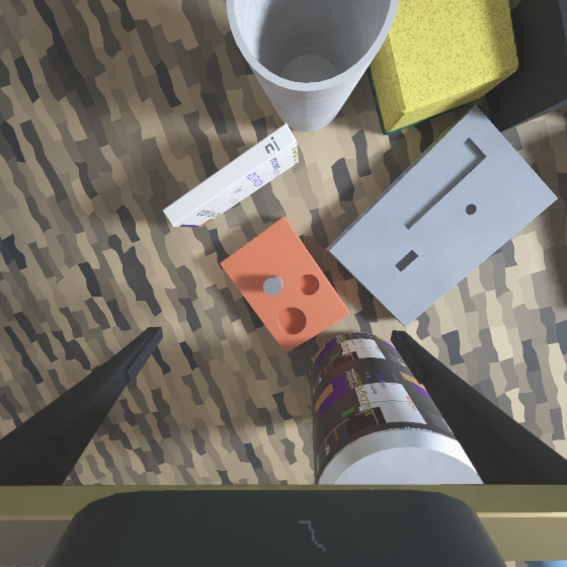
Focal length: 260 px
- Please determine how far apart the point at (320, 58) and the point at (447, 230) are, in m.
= 0.137
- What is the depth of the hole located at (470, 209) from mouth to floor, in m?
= 0.003
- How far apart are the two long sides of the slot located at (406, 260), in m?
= 0.006
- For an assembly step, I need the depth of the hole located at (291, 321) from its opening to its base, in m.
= 0.008
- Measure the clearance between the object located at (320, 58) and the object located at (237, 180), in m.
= 0.006
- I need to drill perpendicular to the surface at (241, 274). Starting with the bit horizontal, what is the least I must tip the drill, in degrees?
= 90
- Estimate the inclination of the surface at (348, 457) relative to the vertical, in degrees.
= 45
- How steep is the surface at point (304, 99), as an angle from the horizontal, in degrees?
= 82
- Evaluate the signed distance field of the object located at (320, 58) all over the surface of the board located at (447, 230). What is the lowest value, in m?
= 0.056
